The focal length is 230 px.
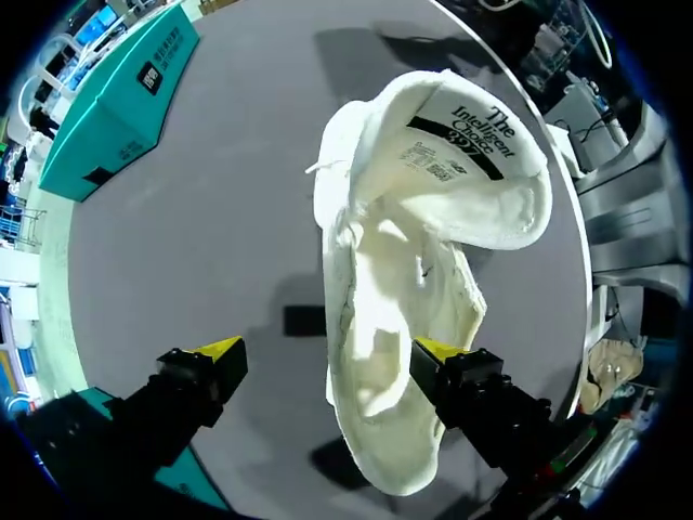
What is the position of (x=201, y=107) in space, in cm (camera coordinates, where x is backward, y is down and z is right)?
(-23.4, -22.0, -19.8)

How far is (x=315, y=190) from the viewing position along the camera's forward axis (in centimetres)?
21.1

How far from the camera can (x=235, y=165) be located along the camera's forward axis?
0.725 ft

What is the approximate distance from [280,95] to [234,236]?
0.614 feet

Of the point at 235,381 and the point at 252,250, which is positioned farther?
the point at 252,250

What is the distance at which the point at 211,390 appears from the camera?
62 millimetres

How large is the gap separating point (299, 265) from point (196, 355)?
0.475 ft

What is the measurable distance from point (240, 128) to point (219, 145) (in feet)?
0.110

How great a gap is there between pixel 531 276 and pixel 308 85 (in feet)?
1.186

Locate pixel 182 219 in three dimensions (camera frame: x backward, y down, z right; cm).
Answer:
(-21.7, -4.6, -18.0)

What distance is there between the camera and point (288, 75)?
0.234 meters

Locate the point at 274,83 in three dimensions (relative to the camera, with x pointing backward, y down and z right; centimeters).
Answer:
(-23.3, -23.5, -8.6)

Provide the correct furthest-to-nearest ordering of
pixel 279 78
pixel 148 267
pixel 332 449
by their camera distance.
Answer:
1. pixel 279 78
2. pixel 148 267
3. pixel 332 449

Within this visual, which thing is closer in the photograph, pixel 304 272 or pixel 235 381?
pixel 235 381

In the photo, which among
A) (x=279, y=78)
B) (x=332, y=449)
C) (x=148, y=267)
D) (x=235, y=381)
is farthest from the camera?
(x=279, y=78)

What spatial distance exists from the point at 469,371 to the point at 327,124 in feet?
0.828

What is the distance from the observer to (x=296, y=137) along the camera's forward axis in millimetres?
222

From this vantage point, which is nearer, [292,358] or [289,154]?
[292,358]

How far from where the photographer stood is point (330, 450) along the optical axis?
0.187 m

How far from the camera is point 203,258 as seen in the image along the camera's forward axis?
0.695ft

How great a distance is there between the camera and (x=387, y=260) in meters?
0.185

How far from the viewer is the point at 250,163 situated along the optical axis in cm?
22.0

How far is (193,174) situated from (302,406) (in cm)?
28.6
